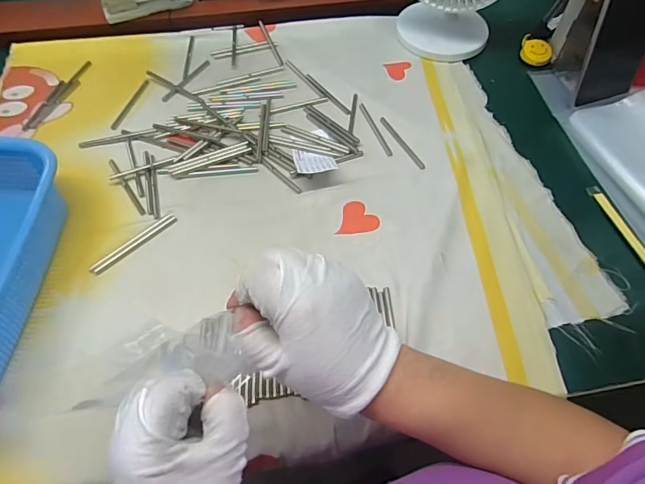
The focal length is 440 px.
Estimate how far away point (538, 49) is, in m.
0.62
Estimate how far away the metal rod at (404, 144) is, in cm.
53.5
